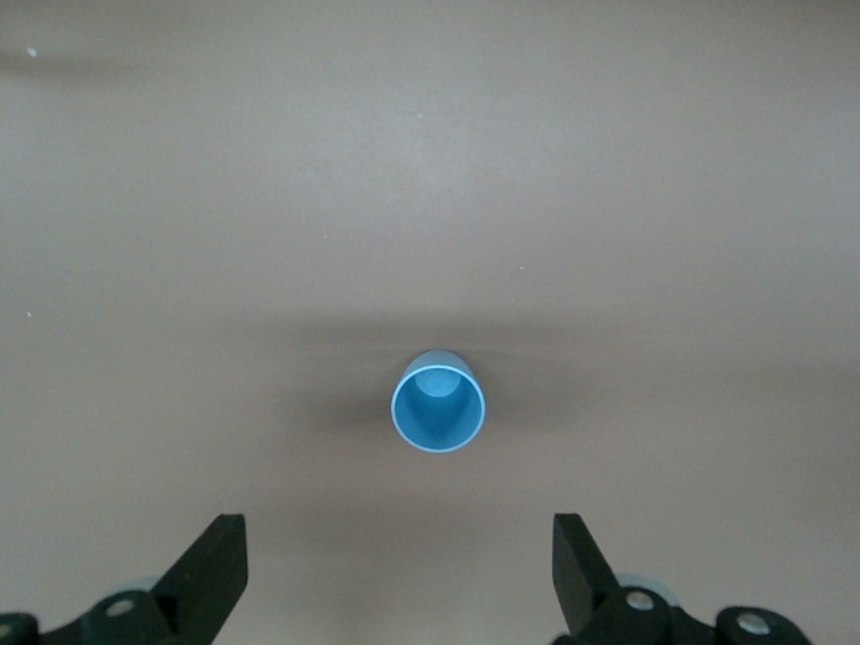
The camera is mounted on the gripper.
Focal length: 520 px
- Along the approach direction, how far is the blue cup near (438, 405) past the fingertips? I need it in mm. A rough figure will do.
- 361 mm.
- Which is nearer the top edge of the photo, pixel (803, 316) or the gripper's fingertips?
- Pixel (803, 316).
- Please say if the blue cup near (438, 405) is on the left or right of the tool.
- Right.
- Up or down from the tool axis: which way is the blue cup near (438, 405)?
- Down.
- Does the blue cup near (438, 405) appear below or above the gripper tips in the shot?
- Above.
